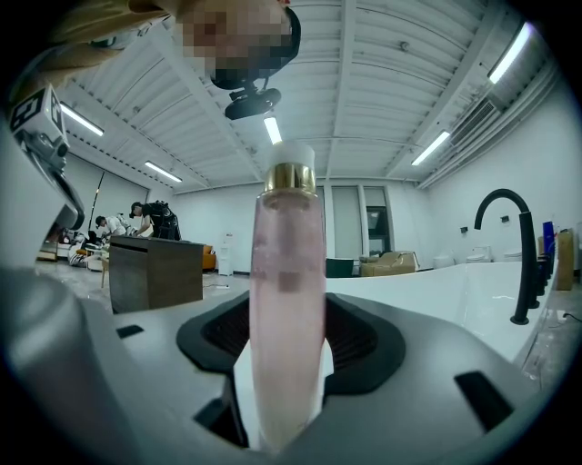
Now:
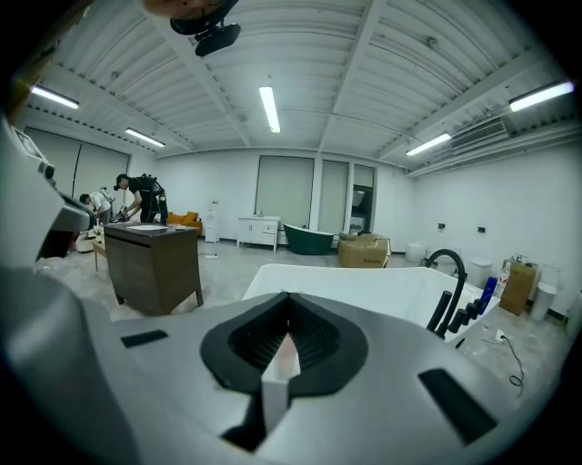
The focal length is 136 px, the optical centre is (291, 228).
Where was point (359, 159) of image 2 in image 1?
[367, 180]
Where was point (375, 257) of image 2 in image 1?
hidden
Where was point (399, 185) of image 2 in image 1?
[412, 199]
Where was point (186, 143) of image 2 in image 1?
[202, 180]
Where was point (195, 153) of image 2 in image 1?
[210, 189]
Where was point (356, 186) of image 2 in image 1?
[368, 208]
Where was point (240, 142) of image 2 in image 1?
[251, 177]
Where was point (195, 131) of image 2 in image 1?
[209, 167]
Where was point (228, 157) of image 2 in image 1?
[241, 192]
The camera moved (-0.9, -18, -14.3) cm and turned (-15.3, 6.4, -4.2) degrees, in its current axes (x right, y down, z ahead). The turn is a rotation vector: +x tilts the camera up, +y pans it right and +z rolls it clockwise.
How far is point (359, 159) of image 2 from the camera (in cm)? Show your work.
Match in image 1: (367, 180)
Lens distortion: too large to triangulate
Estimated depth ≈ 346.0 cm
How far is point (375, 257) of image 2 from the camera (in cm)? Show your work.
Match in image 1: hidden, so can't triangulate
Estimated depth ≈ 225.3 cm
